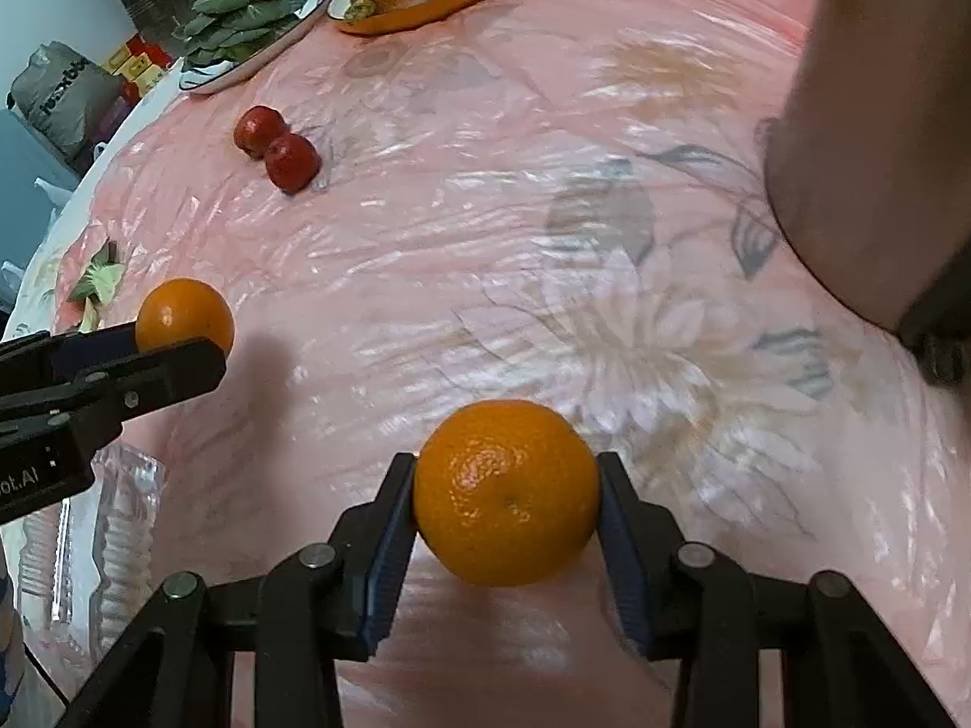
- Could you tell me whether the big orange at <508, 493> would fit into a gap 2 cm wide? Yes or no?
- No
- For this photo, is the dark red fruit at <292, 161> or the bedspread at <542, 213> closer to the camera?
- The bedspread
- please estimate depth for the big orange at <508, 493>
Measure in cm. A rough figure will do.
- 9 cm
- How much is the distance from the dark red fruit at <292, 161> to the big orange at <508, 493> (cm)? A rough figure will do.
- 23 cm
